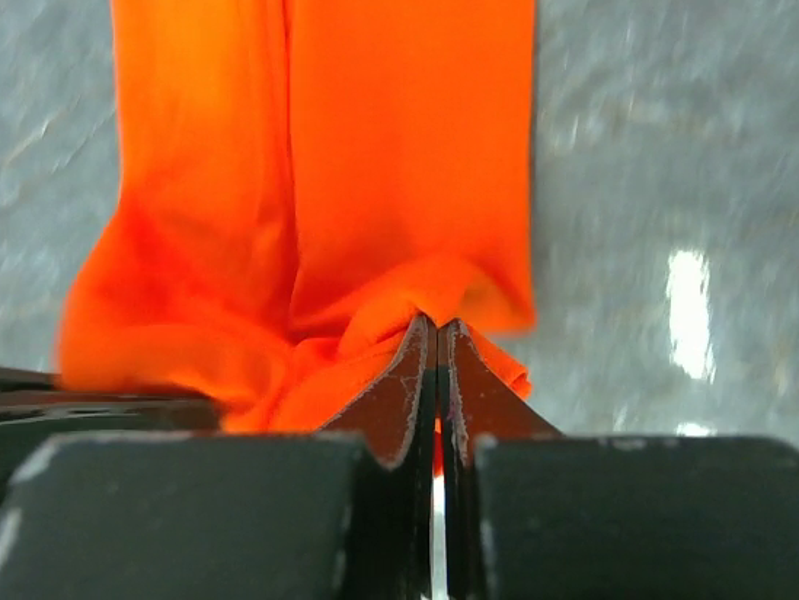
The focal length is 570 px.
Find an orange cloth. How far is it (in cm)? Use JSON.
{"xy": [325, 54], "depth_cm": 25.6}
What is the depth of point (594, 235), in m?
0.246
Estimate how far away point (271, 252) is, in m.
0.262
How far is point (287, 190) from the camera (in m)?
0.266
